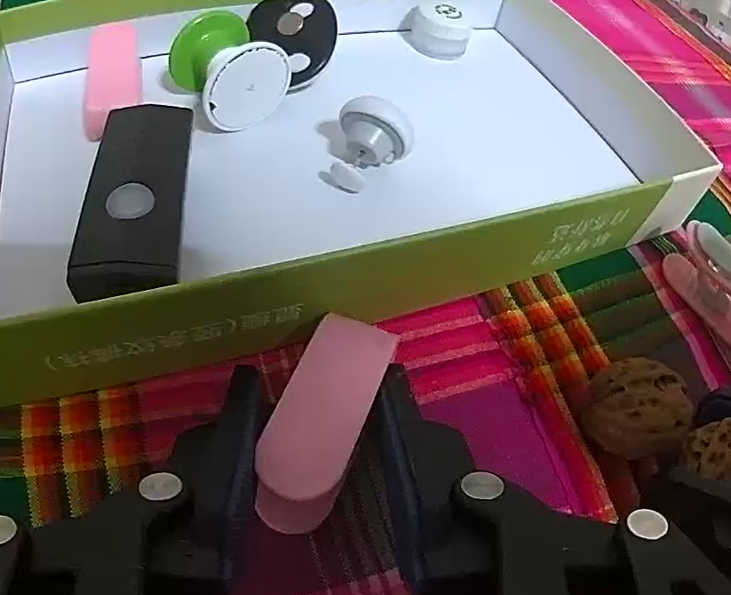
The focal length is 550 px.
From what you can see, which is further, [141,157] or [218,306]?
[141,157]

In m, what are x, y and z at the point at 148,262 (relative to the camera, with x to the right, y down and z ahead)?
(-0.050, -0.007, 0.118)

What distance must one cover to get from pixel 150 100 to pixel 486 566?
0.185 meters

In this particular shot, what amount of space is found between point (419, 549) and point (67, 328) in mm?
76

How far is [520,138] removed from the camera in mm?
206

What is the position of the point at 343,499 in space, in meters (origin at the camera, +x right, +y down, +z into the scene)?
(-0.004, 0.046, 0.119)

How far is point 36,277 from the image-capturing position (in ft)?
0.437

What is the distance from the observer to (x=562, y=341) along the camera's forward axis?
0.154 metres

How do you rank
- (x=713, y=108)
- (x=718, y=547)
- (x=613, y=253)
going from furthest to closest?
1. (x=713, y=108)
2. (x=613, y=253)
3. (x=718, y=547)

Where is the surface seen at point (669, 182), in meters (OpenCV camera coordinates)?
(0.098, -0.034, 0.153)

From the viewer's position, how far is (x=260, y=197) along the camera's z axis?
165 mm

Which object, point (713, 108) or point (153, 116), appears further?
point (713, 108)

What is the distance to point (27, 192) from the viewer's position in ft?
0.489

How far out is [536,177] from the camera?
194mm

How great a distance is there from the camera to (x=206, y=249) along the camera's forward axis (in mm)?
151

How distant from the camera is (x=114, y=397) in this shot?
0.121 metres

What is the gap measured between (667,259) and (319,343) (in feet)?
0.446

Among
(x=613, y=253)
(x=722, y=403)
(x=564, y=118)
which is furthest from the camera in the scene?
(x=564, y=118)

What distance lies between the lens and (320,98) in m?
0.198

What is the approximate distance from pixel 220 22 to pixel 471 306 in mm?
126

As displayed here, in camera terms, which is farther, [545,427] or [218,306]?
[545,427]

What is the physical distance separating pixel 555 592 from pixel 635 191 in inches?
4.78

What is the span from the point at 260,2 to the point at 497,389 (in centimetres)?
17.2
